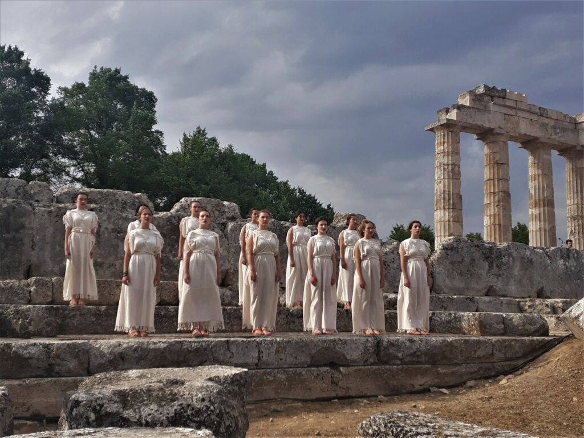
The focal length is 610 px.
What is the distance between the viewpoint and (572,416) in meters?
6.43

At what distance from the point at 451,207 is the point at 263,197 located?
20459mm

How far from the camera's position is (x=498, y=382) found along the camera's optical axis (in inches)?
321

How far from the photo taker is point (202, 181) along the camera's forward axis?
120 ft

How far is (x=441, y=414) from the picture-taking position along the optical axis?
618 cm

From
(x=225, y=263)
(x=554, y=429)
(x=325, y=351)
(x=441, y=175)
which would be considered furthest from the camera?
(x=441, y=175)

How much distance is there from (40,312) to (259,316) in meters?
2.82

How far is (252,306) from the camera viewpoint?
8547 mm

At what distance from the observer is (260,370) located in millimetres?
6730

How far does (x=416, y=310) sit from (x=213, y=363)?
421 centimetres

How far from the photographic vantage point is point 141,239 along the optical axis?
326 inches

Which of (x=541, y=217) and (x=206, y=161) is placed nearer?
(x=541, y=217)

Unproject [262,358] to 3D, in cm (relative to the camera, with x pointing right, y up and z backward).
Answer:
(-34, -156, -680)

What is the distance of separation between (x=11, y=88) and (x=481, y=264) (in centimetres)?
2589

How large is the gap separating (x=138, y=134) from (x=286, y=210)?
468 inches

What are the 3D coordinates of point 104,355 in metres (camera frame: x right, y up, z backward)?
(-1.92, -1.40, -6.23)

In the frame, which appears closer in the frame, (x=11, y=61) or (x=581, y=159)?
(x=581, y=159)

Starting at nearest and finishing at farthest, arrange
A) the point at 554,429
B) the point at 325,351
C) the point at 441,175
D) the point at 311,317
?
the point at 554,429
the point at 325,351
the point at 311,317
the point at 441,175

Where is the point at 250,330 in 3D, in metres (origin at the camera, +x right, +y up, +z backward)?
(-0.65, -1.76, -9.59)

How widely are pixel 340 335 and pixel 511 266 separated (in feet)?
27.9

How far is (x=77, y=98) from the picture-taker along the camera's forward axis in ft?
125

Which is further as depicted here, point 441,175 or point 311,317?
point 441,175

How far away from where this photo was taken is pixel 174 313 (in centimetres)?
931
